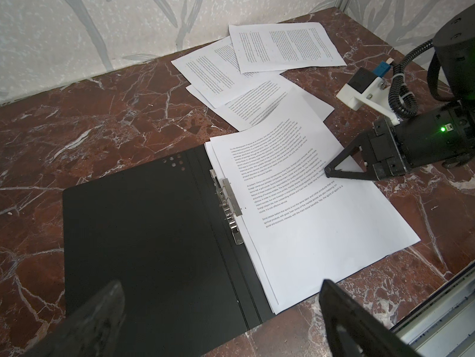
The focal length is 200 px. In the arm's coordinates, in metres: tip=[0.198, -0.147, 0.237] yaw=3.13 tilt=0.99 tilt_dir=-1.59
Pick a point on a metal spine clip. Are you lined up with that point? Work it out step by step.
Metal spine clip: pixel (228, 203)
Where the gripper would land if lowered straight down: (215, 299)
Error right in the image ≈ 0.021 m
Error up in the image ≈ 0.138 m
Image right, in the arm's axes = (cos(yaw), sin(yaw)) = (cos(3.13), sin(3.13)) = (-1.000, 0.012)
Image up, in the arm's axes = (-sin(yaw), cos(yaw)) = (-0.012, -1.000)
Move = error right × image right + error up × image up = 0.021 × (-1.000, 0.012) + 0.138 × (-0.012, -1.000) = (-0.023, -0.138) m
New position = tip + move = (0.198, -0.147) + (-0.023, -0.138) = (0.175, -0.285) m
Length of the move = √((-0.023)² + (-0.138)²) = 0.140 m
Lined up (within 0.02 m)? 0.140 ≥ 0.02, so no
